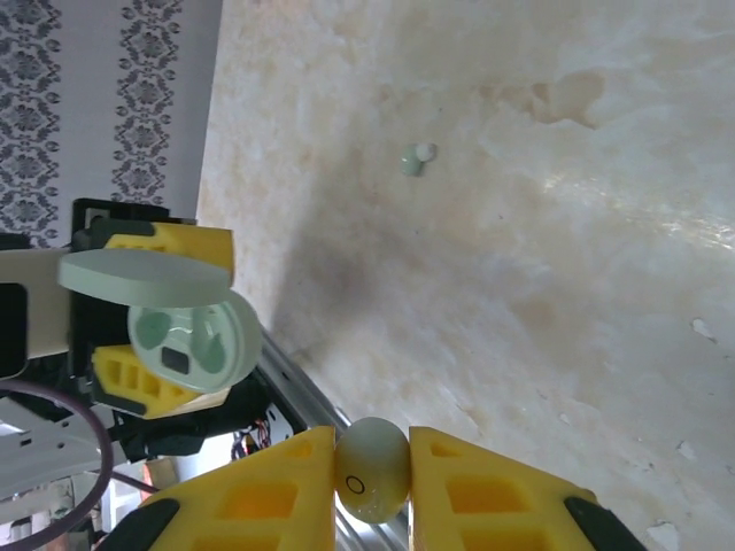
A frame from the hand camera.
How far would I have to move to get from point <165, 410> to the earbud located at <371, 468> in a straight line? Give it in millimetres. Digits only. 131
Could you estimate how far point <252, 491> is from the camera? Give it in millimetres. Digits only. 71
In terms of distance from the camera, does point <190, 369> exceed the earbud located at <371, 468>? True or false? True.
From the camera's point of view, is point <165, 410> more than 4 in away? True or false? True.
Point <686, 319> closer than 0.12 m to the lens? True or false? False.
